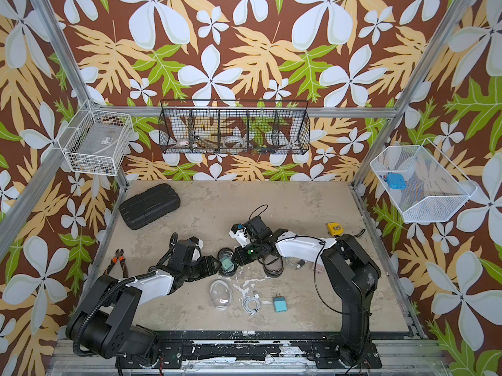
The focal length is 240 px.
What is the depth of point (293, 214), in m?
1.114
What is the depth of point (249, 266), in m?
0.947
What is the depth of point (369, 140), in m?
1.076
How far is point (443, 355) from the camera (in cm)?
76.0
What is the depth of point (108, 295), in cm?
50.0
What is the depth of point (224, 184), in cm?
124.1
